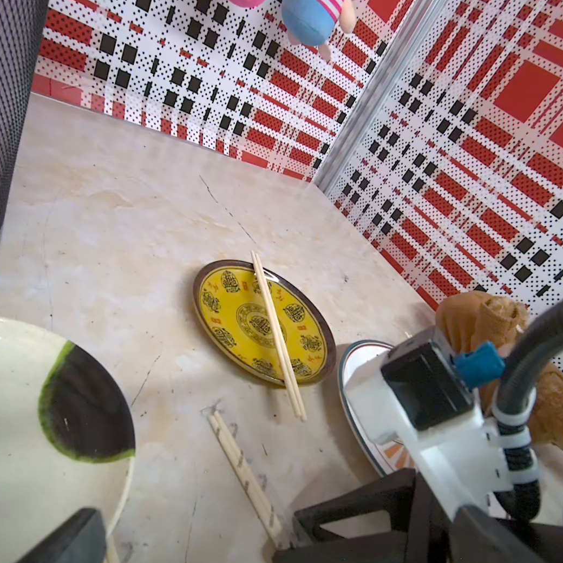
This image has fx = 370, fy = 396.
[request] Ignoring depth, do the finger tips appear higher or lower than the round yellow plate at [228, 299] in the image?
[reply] lower
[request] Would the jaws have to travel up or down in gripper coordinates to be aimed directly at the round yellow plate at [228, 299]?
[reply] down
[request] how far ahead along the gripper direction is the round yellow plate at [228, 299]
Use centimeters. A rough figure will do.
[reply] approx. 26 centimeters
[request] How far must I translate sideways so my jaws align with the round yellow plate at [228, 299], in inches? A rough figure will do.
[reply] left: 2 inches
